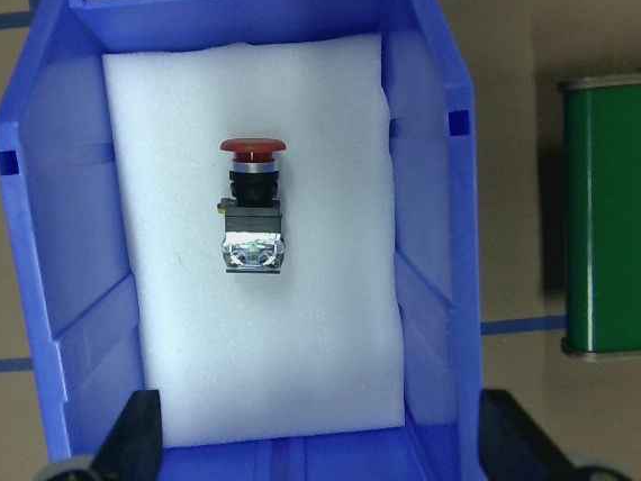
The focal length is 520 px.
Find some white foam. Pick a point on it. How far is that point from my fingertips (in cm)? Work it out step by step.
Where the fingertips would meet: at (324, 400), depth: about 16.0 cm
White foam: at (292, 352), depth: about 34.4 cm
Ahead = object depth - fingertip depth = 34.4 - 16.0 = 18.4 cm
Right of the fingertips: about -0.7 cm
Down from the fingertips: about 3.4 cm
Distance = sqrt(ahead^2 + right^2 + down^2) = sqrt(18.4^2 + (-0.7)^2 + 3.4^2) = 18.7 cm
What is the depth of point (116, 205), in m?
0.32
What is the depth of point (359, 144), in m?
0.32
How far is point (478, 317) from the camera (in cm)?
22.7
